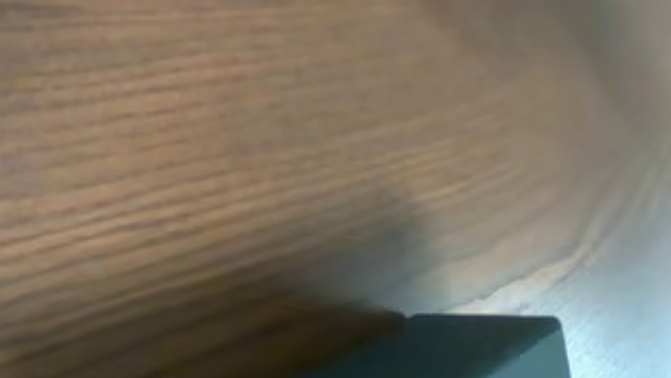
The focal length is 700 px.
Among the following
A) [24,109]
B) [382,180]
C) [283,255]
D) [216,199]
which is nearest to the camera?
[24,109]

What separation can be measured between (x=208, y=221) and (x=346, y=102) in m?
0.10

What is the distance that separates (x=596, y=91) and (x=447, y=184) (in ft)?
0.68

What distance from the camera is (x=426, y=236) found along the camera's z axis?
1.185ft

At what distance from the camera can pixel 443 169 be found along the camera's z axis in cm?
37.7

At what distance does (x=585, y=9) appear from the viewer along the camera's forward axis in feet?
1.69

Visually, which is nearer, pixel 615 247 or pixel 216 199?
pixel 216 199

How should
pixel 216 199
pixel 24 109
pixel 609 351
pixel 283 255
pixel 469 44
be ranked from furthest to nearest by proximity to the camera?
pixel 609 351, pixel 469 44, pixel 283 255, pixel 216 199, pixel 24 109

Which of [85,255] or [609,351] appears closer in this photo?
[85,255]

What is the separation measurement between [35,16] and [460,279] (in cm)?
24.2

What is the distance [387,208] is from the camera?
13.45 inches

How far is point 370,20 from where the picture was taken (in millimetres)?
345

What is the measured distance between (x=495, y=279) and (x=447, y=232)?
5.2 centimetres

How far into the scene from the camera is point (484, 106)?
408mm

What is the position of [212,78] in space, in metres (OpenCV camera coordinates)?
(-0.047, -0.043, 0.279)

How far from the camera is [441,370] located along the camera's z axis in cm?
25.8

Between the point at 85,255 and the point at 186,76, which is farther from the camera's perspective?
the point at 186,76

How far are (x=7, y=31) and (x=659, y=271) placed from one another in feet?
1.72

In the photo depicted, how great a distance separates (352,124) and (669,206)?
396 mm

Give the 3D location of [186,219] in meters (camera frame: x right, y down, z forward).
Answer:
(-0.055, 0.011, 0.265)

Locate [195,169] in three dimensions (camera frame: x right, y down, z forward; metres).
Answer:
(-0.052, -0.007, 0.269)

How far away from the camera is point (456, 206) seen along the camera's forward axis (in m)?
0.38

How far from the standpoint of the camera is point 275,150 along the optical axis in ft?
0.97
